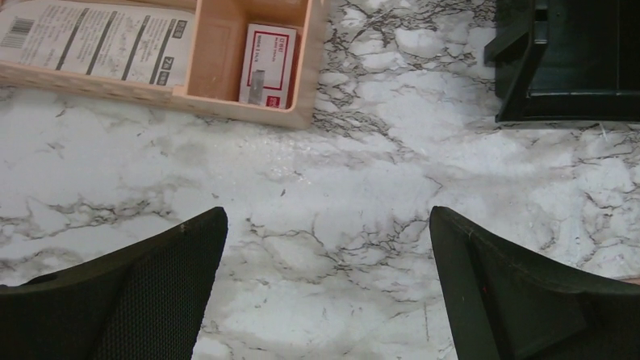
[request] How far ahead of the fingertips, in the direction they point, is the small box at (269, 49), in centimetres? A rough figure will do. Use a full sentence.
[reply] Depth-wise, along the approach, the small box at (269, 49) lies in front of the fingers by 16 cm.
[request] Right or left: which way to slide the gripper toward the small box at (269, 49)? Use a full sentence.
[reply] Horizontally, the small box at (269, 49) is offset from the gripper to the left.
